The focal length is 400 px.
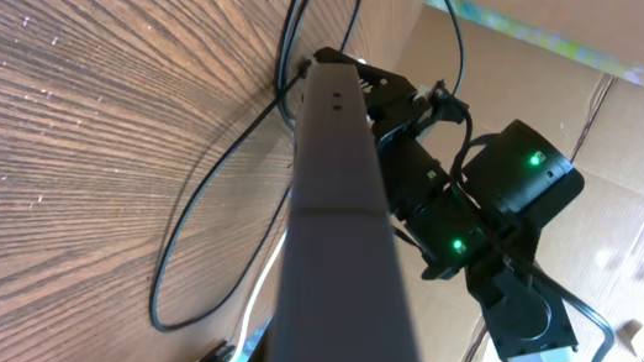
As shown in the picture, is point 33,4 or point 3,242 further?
point 3,242

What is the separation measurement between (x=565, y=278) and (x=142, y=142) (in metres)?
0.940

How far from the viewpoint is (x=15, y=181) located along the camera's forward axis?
0.162 m

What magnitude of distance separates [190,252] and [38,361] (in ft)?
0.452

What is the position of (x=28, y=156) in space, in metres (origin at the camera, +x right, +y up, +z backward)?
(-0.119, 0.010, -0.163)

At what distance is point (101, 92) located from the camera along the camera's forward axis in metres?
0.183

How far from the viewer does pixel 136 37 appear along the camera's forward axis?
0.614 feet

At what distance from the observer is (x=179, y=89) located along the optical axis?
235 millimetres

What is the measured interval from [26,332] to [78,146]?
0.105 meters

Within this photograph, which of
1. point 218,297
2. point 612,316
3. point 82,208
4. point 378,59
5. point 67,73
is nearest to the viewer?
point 67,73

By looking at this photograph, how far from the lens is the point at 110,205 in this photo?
222 millimetres

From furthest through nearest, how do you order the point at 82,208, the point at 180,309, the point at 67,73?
the point at 180,309 > the point at 82,208 > the point at 67,73

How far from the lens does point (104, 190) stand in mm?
213

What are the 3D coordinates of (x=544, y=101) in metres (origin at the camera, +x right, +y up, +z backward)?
(0.498, 0.176, -0.887)

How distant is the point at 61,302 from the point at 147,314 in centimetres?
11.0

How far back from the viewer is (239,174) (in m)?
0.373

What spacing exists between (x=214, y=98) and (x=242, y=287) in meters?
0.340

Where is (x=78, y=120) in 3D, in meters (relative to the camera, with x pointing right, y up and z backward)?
(-0.108, 0.027, -0.177)

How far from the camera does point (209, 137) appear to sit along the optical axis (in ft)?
0.952

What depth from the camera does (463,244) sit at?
0.305 m

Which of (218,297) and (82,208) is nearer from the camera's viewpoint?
(82,208)

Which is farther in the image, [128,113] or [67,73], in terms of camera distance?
[128,113]

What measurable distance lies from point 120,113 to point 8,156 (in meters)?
0.055
